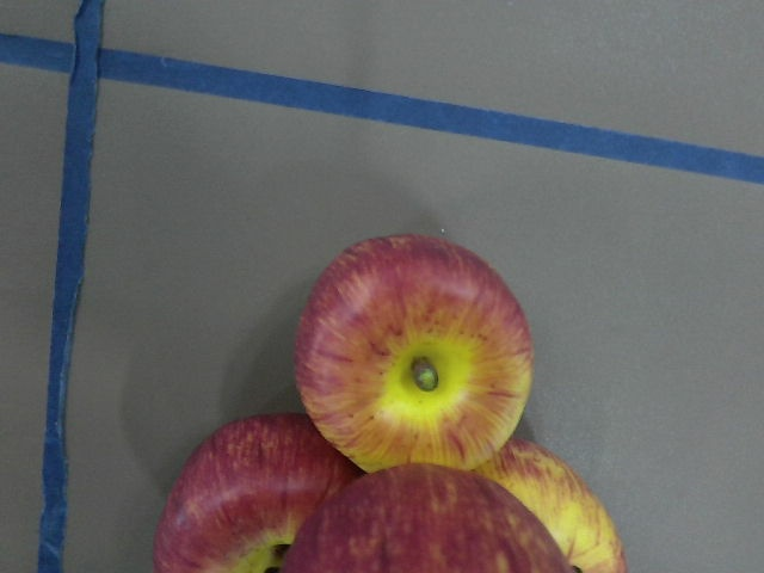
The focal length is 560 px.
Q: The top apple at pixel 414,349 is how far from the camera, in cm? Round it. Tell me briefly.
A: It's 14 centimeters away.
Q: Quick check: width of the top apple at pixel 414,349, in cm? Round it. Tell me briefly.
A: Something like 6 centimeters.
